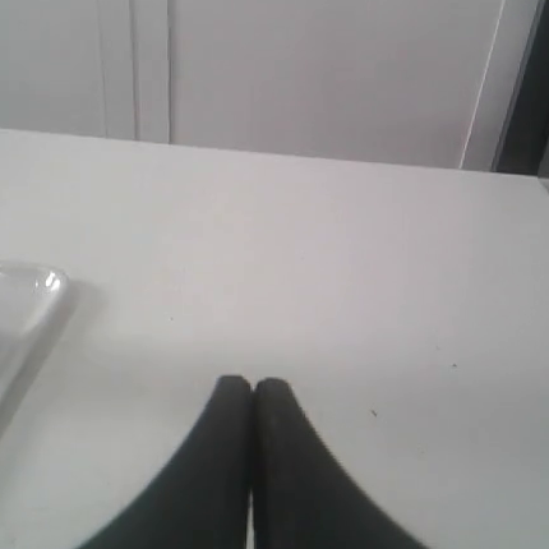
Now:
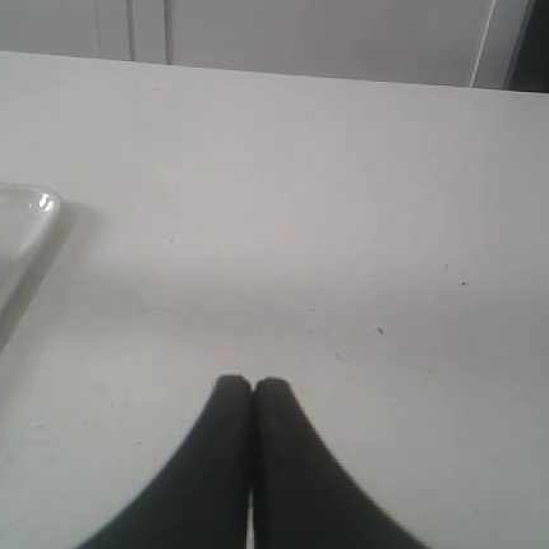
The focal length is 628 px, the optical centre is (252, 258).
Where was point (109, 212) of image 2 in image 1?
[112, 290]
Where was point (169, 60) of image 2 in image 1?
[171, 139]
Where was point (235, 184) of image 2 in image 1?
[233, 262]
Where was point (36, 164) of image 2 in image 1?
[43, 241]
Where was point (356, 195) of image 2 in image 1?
[350, 275]
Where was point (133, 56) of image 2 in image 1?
[137, 134]
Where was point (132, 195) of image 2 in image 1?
[134, 273]
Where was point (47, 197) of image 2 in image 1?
[54, 276]
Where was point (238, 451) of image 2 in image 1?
on the gripper
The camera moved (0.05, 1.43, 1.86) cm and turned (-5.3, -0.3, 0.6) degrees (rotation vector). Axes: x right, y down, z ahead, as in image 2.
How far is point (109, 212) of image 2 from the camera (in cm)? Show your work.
Match in image 1: (112, 290)
Lens distortion: small
With the camera's turn undone = (112, 290) rotated by (5.3, 0.3, -0.6) degrees = (116, 233)
Disparity in y = 233 - 212 = 21 px
Pixels from centre = 233 - 258 = -25 px
Depth = (focal length * move down - pixels from centre * move ahead) / disparity = (628 * 1.43 - (-25) * 1.86) / 21 = (898.04 - (-46.5)) / 21 = 944.54 / 21 = 45.0 cm
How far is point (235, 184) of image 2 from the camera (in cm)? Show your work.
Match in image 1: (233, 262)
Lens distortion: small
With the camera's turn undone = (233, 262) rotated by (5.3, 0.3, -0.6) degrees = (236, 204)
Disparity in y = 204 - 184 = 20 px
Pixels from centre = 204 - 258 = -54 px
Depth = (focal length * move down - pixels from centre * move ahead) / disparity = (628 * 1.43 - (-54) * 1.86) / 20 = (898.04 - (-100.44)) / 20 = 998.48 / 20 = 49.9 cm
